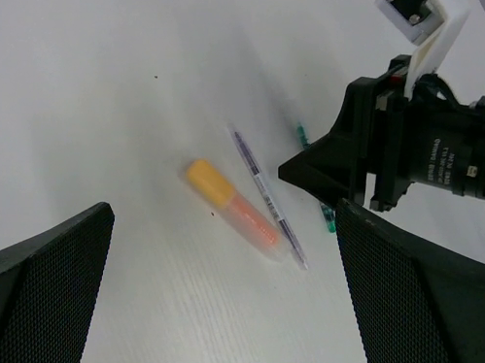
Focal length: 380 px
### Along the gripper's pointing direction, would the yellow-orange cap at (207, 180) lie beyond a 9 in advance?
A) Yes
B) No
B) No

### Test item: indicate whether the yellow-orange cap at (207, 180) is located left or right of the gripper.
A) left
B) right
A) left

